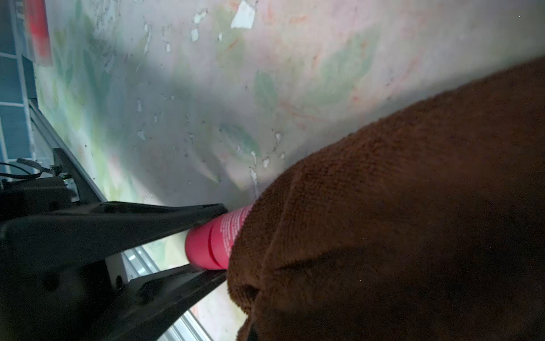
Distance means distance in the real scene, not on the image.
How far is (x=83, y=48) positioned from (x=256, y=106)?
269 mm

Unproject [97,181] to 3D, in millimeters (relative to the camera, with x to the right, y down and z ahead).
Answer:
(-255, 10, 276)

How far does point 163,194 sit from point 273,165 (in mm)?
127

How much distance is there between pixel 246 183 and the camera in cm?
12.2

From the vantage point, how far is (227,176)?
130mm

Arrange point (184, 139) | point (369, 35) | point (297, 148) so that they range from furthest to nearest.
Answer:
point (184, 139), point (297, 148), point (369, 35)

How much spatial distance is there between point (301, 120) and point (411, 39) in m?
0.050

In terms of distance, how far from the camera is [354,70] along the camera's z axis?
81mm

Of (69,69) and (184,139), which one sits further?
(69,69)

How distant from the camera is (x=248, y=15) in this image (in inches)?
4.09

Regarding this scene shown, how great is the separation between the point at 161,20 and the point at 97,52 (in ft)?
0.429

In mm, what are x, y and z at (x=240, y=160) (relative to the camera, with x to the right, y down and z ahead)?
(-20, -8, 122)

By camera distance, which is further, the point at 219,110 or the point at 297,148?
the point at 219,110

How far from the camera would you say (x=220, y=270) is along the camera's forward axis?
4.32 inches

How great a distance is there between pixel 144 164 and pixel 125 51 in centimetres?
9.9

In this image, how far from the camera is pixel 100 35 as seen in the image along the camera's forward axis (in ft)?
0.659

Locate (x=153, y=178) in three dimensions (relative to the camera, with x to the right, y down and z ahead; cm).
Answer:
(-11.5, 0.3, 18.5)

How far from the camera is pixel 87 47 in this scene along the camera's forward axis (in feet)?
0.734

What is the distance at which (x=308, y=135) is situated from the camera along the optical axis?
0.096 meters

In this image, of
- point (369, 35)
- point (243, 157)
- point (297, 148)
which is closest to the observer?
point (369, 35)

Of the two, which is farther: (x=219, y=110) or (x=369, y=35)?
(x=219, y=110)

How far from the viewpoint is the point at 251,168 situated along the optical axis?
0.118 m

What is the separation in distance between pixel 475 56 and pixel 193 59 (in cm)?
14.4
